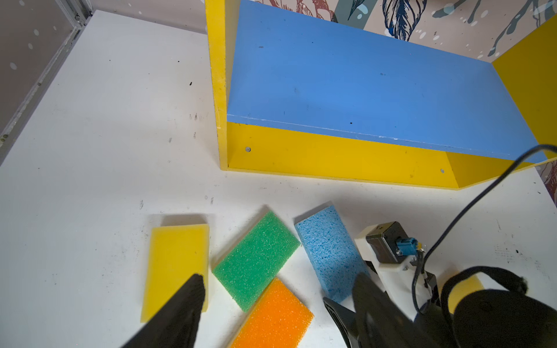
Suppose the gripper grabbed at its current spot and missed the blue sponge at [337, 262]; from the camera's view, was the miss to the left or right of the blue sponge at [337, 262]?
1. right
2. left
2.
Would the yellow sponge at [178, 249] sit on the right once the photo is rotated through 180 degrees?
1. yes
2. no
1.
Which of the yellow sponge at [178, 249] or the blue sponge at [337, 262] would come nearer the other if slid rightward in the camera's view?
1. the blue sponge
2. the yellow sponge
2.
